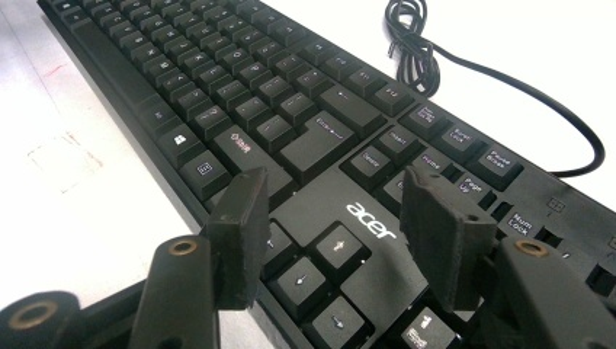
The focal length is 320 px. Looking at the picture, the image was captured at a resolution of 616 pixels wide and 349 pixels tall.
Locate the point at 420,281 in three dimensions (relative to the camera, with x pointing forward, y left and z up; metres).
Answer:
(0.115, -0.041, -0.039)

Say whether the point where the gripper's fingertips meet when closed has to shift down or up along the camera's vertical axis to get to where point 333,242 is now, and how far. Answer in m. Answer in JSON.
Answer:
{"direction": "down", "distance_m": 0.020}

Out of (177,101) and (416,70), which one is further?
(416,70)

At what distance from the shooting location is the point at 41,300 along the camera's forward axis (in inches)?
2.16

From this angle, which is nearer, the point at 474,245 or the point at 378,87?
the point at 474,245

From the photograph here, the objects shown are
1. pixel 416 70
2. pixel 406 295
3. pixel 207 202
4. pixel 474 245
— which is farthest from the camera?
pixel 416 70

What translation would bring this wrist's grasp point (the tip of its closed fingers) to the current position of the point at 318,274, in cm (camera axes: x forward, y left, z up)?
(0.3, 0.5, -3.0)

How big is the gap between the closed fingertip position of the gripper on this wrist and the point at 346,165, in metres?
0.03

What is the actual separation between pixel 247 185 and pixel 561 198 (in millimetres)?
128

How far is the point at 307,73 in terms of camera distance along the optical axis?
0.18m

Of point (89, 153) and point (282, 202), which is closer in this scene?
point (282, 202)

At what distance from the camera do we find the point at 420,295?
112mm

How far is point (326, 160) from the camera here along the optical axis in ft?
0.47

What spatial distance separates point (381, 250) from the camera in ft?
0.40

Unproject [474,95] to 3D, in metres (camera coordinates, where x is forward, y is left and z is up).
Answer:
(0.196, -0.104, 0.049)

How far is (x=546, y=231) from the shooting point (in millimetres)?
120

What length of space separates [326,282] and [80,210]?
0.13 metres

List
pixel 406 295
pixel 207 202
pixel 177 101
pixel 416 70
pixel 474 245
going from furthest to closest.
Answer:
pixel 416 70
pixel 177 101
pixel 207 202
pixel 406 295
pixel 474 245

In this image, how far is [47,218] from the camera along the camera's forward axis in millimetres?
153

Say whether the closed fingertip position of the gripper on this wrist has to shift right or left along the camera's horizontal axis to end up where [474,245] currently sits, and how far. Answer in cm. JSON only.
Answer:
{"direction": "right", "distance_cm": 2.8}

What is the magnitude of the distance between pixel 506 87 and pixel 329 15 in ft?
0.47

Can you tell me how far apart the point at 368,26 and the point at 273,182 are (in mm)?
172

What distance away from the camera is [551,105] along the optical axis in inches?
4.87

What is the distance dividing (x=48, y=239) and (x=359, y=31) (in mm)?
234

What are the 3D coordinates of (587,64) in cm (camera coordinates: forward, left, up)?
(21.3, -19.0, 7.4)

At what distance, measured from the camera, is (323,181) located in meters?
0.14

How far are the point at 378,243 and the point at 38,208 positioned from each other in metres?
0.17
